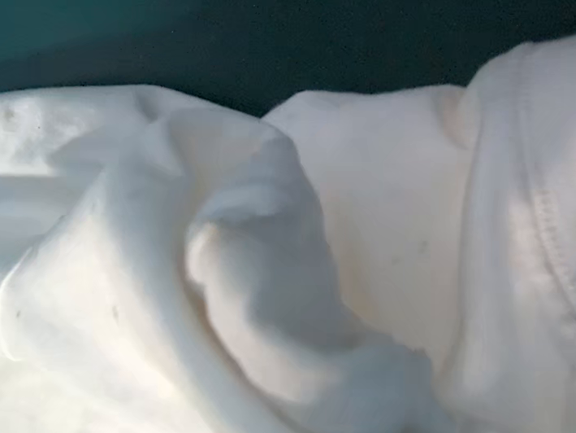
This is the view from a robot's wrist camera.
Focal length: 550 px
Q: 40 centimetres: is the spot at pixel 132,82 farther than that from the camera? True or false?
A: false
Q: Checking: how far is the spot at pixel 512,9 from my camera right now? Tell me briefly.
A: Somewhere near 15.4 centimetres.
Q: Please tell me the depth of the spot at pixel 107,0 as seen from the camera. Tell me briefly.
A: Looks like 23.4 centimetres.
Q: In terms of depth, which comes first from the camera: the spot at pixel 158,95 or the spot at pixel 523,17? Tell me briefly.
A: The spot at pixel 523,17 is in front.
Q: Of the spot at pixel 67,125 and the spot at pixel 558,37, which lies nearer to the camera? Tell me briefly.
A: The spot at pixel 558,37 is nearer.
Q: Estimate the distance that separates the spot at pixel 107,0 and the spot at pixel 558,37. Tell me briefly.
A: Somewhere around 17.8 centimetres.
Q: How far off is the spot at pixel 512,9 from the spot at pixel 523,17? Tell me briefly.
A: I'd say 0.4 centimetres.
